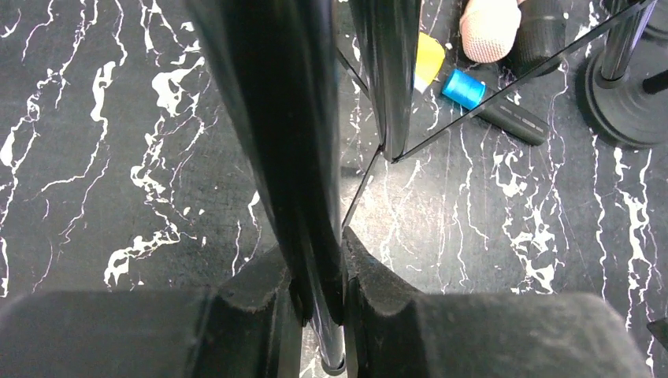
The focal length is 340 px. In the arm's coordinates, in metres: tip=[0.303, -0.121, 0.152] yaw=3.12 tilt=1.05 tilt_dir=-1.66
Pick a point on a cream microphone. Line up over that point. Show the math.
Cream microphone: pixel (490, 17)
Where the gripper would land: (305, 240)
Offset right in the picture ≈ 0.153 m
Offset up in the picture ≈ 0.186 m
Picture right, in the arm's axes = (cos(yaw), sin(yaw)) = (cos(3.12), sin(3.12)) = (-1.000, 0.022)
Picture up, in the arm's axes = (-sin(yaw), cos(yaw)) = (-0.022, -1.000)
Move = offset right · picture right + offset up · picture up = 0.153 · (-1.000, 0.022) + 0.186 · (-0.022, -1.000) = (-0.157, -0.183) m
Goal = tip + move = (0.303, -0.121) + (-0.157, -0.183) = (0.146, -0.304) m
Length of the move = √((-0.157)² + (-0.183)²) = 0.241 m
Already lined up (within 0.02 m)? 0.241 ≥ 0.02, so no
